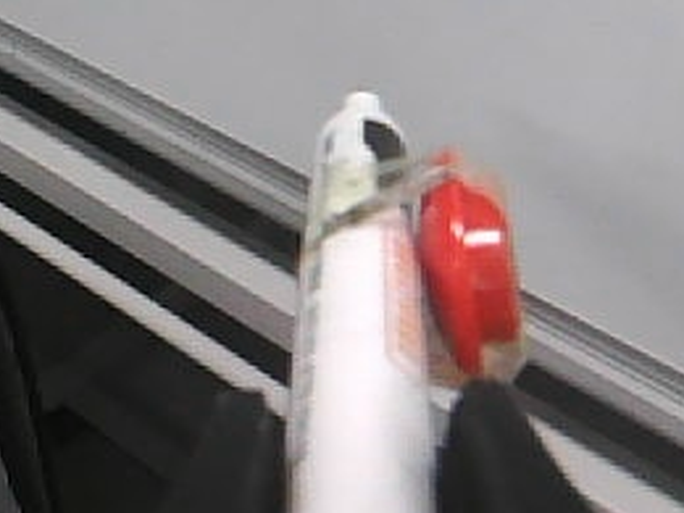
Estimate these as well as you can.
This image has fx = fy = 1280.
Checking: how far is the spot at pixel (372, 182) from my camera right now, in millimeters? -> 166 millimeters
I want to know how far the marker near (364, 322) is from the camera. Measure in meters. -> 0.132 meters
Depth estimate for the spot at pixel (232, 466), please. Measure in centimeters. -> 9.7 centimeters
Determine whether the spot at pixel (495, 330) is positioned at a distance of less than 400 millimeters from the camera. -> Yes
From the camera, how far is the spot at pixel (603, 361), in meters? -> 0.312 meters
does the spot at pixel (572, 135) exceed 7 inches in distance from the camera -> Yes
